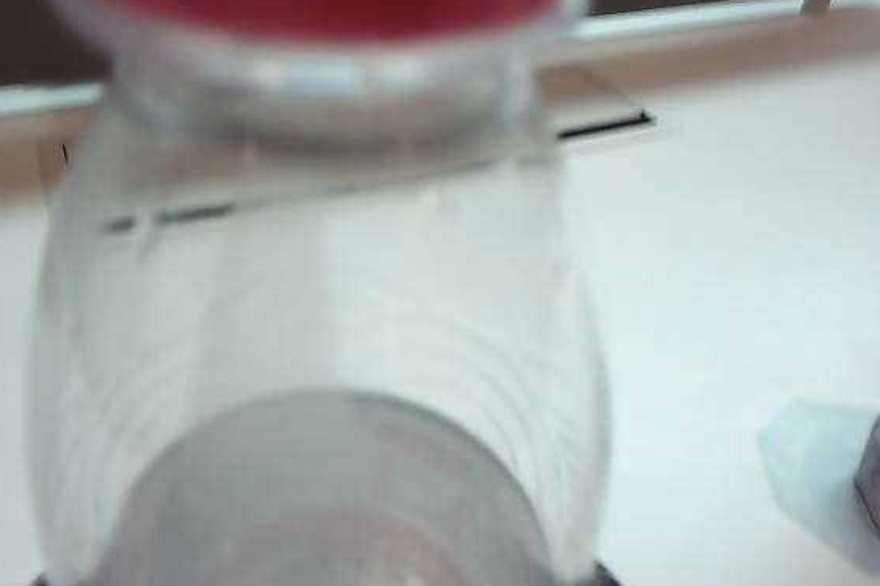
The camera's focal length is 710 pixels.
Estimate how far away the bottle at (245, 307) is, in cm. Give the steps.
Real size ≈ 25.3 cm
Edges: (38, 307), (589, 307)
Apparent size = 589 - 38 = 551 px
Distance from the camera = focal length * real size / apparent size = 710 * 25.3 / 551 = 32.6 cm
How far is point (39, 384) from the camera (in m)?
0.286
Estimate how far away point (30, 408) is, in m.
0.277
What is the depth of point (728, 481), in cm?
27.1
